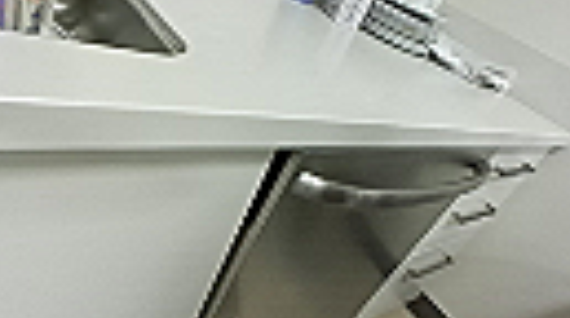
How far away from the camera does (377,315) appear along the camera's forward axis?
54.37 inches

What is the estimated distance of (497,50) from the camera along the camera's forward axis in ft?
4.379

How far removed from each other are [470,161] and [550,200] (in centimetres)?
61.1

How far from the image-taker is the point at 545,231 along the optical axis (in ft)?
4.062

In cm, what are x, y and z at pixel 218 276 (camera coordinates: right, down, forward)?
(-9.9, 17.6, 60.1)

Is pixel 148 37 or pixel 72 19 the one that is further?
pixel 72 19

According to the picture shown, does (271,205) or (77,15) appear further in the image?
(77,15)

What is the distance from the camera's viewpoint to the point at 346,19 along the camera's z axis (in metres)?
1.049

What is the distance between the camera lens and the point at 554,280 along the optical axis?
1.224m

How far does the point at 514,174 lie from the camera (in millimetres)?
1040

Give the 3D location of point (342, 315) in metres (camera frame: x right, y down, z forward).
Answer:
(0.161, 0.440, 1.109)

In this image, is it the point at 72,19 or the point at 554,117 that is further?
the point at 554,117

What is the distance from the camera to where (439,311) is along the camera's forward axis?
1.491m

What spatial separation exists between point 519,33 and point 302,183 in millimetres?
1181

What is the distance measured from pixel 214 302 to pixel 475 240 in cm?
110.9

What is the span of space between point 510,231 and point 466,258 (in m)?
0.188

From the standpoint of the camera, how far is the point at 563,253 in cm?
120.5
